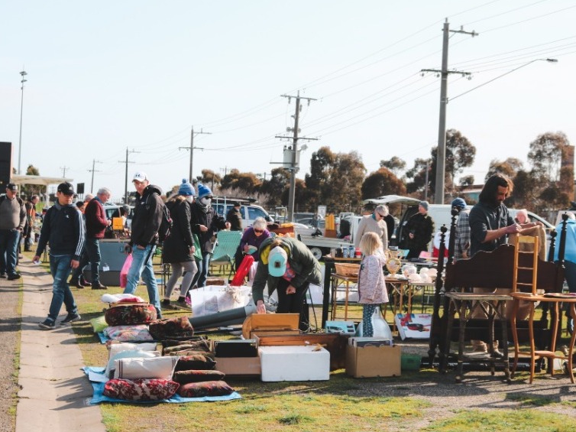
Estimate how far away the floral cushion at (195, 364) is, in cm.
737.1
